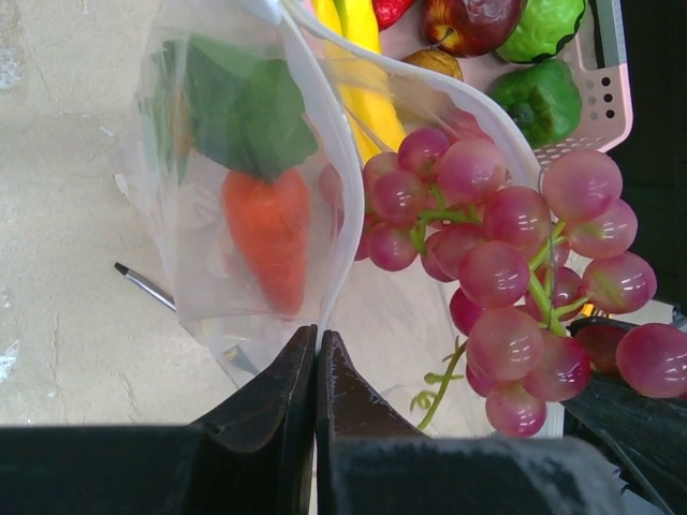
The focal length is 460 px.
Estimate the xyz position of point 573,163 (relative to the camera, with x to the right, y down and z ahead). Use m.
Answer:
(0.060, -0.024, 0.120)

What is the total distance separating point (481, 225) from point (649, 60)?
1.496 feet

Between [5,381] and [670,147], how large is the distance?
60.0cm

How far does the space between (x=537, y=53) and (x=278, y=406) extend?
0.403 meters

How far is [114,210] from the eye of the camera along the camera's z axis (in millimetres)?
302

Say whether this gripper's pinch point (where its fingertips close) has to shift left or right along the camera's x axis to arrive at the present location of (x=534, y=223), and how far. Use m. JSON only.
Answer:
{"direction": "right", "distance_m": 0.058}

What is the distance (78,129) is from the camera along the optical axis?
0.285 metres

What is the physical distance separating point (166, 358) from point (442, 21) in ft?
1.053

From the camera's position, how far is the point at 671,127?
457 millimetres

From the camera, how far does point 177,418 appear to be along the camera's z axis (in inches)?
13.51

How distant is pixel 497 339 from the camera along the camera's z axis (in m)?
0.117

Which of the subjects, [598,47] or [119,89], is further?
[598,47]

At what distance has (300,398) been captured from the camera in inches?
3.53

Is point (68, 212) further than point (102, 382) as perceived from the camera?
No

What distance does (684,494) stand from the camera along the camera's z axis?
0.133 metres

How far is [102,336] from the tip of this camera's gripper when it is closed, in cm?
22.6

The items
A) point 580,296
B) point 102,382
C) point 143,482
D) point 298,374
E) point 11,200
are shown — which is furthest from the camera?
point 102,382

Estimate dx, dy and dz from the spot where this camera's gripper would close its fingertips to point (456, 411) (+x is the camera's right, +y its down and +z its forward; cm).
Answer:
(12.9, 14.1, 34.9)

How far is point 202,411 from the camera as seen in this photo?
352 millimetres

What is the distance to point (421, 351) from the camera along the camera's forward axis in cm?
45.3

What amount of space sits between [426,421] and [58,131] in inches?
15.66

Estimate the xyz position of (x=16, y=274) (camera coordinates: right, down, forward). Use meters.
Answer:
(-0.200, 0.010, 0.281)

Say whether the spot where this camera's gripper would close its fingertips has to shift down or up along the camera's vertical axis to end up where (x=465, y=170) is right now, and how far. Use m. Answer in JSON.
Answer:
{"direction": "up", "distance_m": 0.050}

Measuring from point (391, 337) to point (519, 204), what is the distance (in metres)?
0.319

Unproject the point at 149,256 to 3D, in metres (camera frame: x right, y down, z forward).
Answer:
(-0.133, 0.000, 0.317)

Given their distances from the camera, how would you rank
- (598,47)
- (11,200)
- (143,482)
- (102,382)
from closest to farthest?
(143,482)
(11,200)
(102,382)
(598,47)
